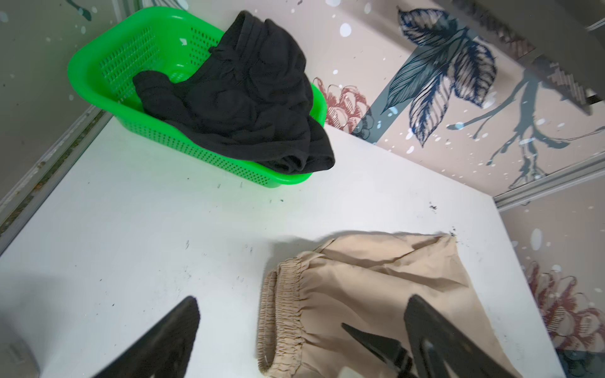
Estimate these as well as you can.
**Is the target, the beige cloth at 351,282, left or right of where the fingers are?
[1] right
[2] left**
[1]

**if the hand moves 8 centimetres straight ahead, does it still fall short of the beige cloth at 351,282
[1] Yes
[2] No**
[1]

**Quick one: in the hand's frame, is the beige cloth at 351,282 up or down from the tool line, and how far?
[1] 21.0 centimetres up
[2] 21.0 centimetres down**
[2]

